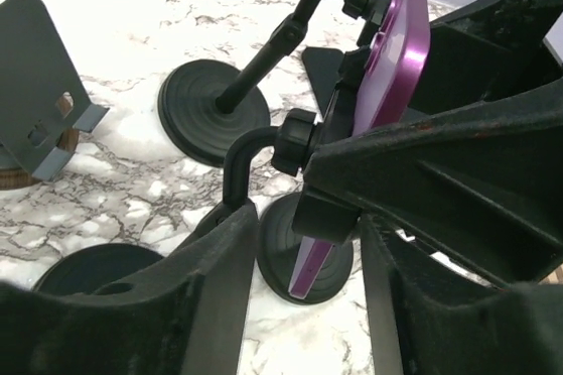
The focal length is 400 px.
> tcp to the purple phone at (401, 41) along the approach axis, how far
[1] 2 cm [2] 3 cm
1
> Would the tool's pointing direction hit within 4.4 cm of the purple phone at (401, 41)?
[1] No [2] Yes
1
